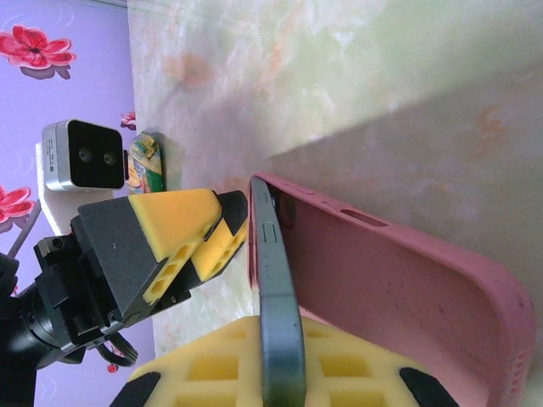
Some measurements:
1. Compare the depth of the surface at x=503, y=283 and the surface at x=216, y=89. Which is farther?
the surface at x=216, y=89
2. Compare the depth of the surface at x=509, y=209 and the surface at x=20, y=103. Which is farther?
the surface at x=20, y=103
3. Compare the depth of the surface at x=21, y=200 and the surface at x=63, y=228. Which is farther?
the surface at x=21, y=200
4. Give me the range from the camera to the surface at x=237, y=247.
22.3 cm
